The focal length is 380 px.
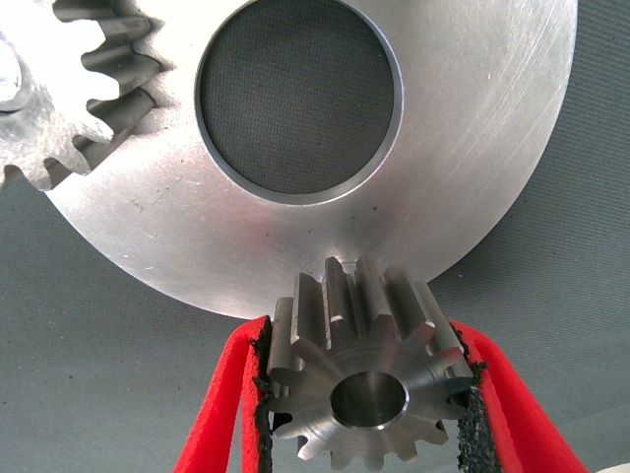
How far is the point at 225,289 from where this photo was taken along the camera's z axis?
0.120 metres

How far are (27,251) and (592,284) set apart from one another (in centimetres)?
19.2

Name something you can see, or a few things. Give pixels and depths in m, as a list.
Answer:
- small toothed planetary gear (366, 395): 0.081 m

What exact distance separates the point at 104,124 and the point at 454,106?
8.0 cm

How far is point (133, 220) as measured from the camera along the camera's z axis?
0.104 m

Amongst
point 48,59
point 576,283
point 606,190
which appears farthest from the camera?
point 576,283

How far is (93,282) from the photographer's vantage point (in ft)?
0.386

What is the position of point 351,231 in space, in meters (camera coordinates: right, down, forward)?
(0.009, -0.003, 0.114)

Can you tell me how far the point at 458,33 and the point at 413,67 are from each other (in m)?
0.012

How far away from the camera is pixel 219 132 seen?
0.100 m

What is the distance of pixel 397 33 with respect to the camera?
0.088m

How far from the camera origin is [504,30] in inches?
3.52

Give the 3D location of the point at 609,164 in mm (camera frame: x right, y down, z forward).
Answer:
(90, -24, 118)

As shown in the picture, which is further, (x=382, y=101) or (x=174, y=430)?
(x=174, y=430)

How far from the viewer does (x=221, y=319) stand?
0.131m

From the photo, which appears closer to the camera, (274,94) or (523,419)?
(523,419)

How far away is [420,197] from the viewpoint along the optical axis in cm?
11.1

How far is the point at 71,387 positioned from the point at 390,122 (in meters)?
0.146
